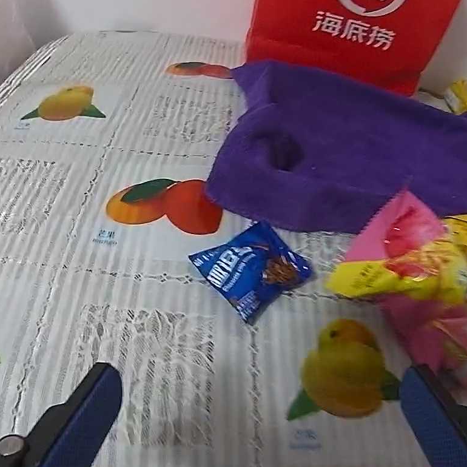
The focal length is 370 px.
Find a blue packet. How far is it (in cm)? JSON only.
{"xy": [250, 268], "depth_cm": 21.5}
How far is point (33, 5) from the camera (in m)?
0.377
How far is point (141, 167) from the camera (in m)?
0.274
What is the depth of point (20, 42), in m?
0.367
